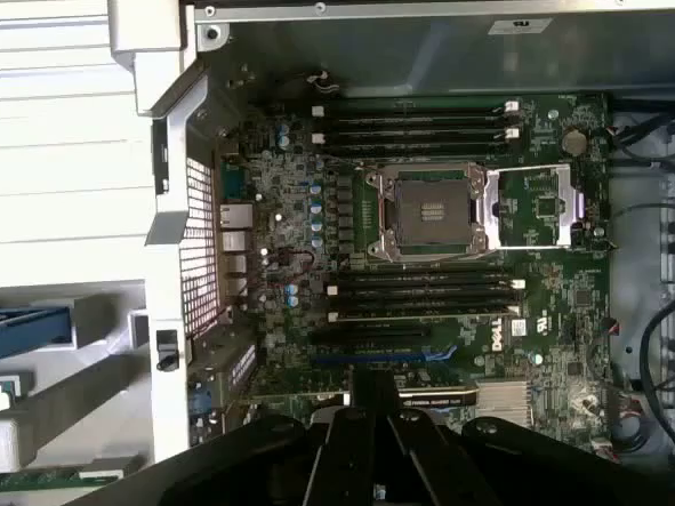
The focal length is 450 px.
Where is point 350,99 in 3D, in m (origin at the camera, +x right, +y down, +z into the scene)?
(0.010, -0.119, 0.351)

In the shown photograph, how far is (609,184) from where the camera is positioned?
0.37 metres

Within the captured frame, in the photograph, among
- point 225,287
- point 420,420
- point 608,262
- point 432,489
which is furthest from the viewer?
point 608,262

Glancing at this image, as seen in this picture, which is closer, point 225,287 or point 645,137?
point 225,287

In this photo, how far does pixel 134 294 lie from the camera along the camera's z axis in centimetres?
37.6

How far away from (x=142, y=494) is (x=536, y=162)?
0.36 m

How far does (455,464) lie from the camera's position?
8.7 centimetres

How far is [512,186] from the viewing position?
0.36m

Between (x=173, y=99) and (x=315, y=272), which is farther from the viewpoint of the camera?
(x=315, y=272)

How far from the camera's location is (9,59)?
14.73 inches

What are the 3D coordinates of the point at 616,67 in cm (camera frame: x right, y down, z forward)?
(19.2, -12.7, 30.8)

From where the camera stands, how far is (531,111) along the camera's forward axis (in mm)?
355

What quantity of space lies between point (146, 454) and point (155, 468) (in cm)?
33.8

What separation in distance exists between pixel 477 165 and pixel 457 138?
26mm

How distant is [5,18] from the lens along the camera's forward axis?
1.225 ft

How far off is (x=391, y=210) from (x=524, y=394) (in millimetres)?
180

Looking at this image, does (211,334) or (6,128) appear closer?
(211,334)

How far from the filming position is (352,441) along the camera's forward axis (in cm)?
9.6

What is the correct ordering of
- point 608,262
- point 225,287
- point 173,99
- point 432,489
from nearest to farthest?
1. point 432,489
2. point 173,99
3. point 225,287
4. point 608,262

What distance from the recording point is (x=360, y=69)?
0.30 metres

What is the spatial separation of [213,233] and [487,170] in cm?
21.2

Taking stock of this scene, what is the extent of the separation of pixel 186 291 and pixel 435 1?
0.593 feet

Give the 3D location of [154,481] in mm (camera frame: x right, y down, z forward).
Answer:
(-35, 43, 84)
